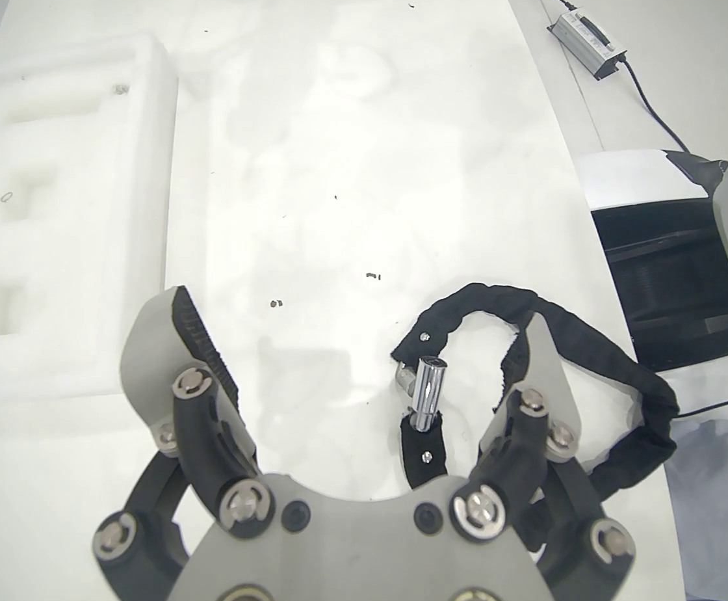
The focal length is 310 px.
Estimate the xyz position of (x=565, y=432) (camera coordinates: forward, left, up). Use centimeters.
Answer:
(8.0, -5.3, -3.5)

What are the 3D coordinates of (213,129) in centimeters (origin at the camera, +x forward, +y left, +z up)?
(27.8, 13.8, 15.7)

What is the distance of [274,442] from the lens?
223 millimetres

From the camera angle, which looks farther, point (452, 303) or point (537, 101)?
point (537, 101)

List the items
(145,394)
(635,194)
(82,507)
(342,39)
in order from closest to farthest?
(145,394), (82,507), (342,39), (635,194)

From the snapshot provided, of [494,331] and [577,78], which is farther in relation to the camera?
[577,78]

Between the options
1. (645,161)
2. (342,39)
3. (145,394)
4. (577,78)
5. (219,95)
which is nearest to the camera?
(145,394)

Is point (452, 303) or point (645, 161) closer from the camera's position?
point (452, 303)

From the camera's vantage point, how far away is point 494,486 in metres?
0.066

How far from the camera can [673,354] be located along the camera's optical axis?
535 millimetres

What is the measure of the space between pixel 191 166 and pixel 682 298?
2.711ft

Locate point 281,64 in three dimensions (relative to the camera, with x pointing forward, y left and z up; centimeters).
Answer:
(29.8, 8.2, 23.4)

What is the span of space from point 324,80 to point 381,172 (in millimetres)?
115

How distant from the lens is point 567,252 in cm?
26.7

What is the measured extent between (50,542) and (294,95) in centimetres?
41.2

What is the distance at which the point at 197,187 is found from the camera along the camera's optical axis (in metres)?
0.265

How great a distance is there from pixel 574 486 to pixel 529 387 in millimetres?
26

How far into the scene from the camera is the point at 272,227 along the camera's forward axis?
0.260 meters

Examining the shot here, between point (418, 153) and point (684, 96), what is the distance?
1.618m

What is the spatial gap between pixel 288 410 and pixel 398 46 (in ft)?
1.193

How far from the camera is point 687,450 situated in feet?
1.191

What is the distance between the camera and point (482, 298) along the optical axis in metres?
0.232

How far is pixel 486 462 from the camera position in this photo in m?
0.073
